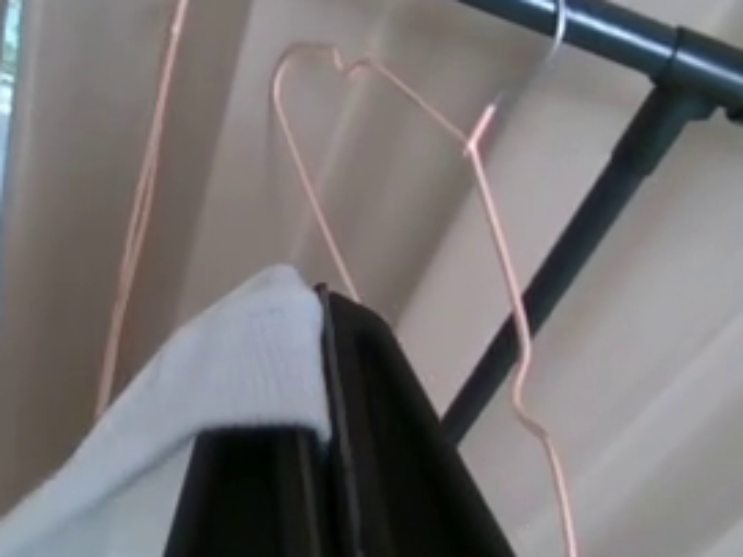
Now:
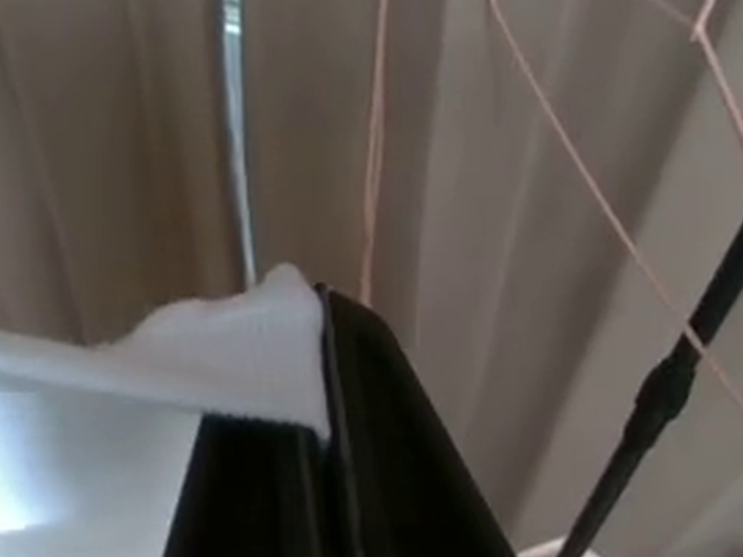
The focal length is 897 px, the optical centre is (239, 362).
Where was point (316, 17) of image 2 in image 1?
[103, 81]
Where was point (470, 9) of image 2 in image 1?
[257, 100]
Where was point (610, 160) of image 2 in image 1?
[374, 271]
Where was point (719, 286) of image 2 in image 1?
[468, 402]
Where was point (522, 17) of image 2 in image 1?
[306, 118]
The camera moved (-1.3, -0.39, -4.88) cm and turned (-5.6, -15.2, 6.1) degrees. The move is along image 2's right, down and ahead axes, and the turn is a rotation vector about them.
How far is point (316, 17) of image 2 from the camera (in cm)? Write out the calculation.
In image 1: (103, 81)
Lens distortion: small
Corrected for the turn = (103, 81) rotated by (5.6, 15.2, -6.1) degrees = (307, -12)
Parallax in y = -12 - 17 = -29 px
Pixels from centre = -12 - 362 = -374 px
Depth = (focal length * move down - pixels from centre * move ahead) / parallax = (897 * (-0.39) - (-374) * (-4.88)) / (-29) = (-349.83 - 1825.12) / (-29) = -2174.95 / (-29) = 75.0 cm
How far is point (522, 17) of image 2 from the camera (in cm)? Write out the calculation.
In image 1: (306, 118)
Lens distortion: small
Corrected for the turn = (306, 118) rotated by (5.6, 15.2, -6.1) degrees = (528, -15)
Parallax in y = -15 - 17 = -32 px
Pixels from centre = -15 - 362 = -377 px
Depth = (focal length * move down - pixels from centre * move ahead) / parallax = (897 * (-0.39) - (-377) * (-4.88)) / (-32) = (-349.83 - 1839.76) / (-32) = -2189.59 / (-32) = 68.4 cm
